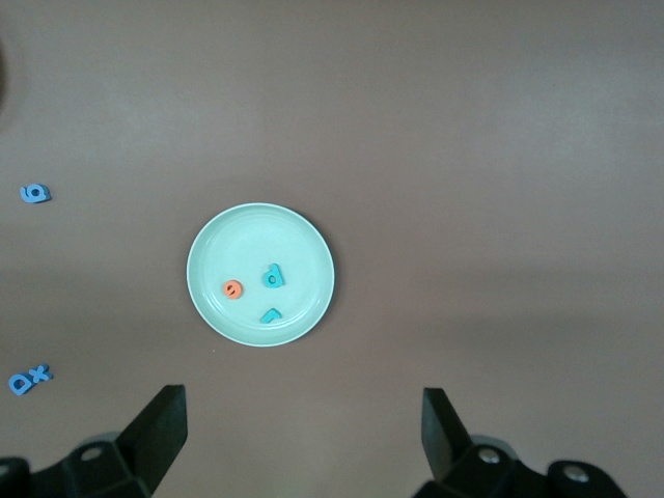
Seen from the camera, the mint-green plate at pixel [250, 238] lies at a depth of 55.0 centimeters.
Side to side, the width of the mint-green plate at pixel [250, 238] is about 19.7 centimeters.
